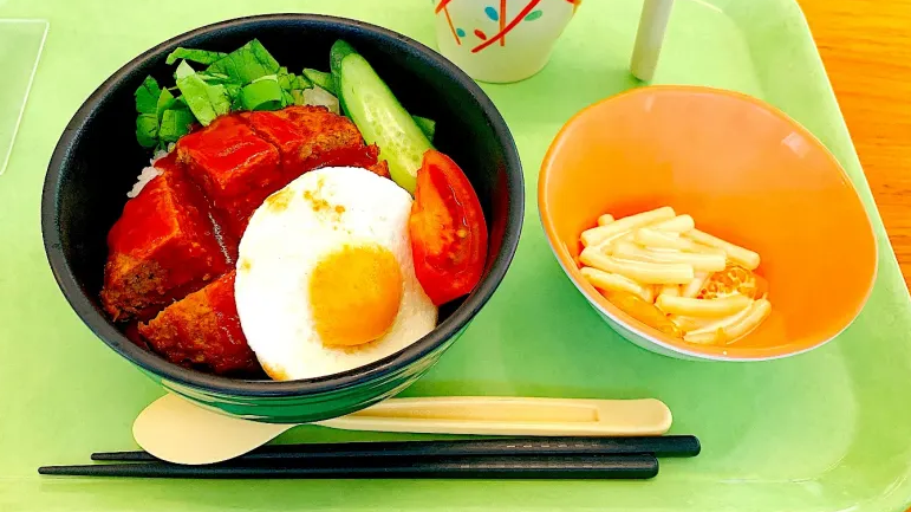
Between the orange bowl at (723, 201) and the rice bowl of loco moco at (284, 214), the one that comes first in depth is the rice bowl of loco moco.
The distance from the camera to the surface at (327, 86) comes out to 444 mm.
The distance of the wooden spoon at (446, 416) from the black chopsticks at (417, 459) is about 21 mm.
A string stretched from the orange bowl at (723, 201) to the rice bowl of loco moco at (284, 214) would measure 183 mm.
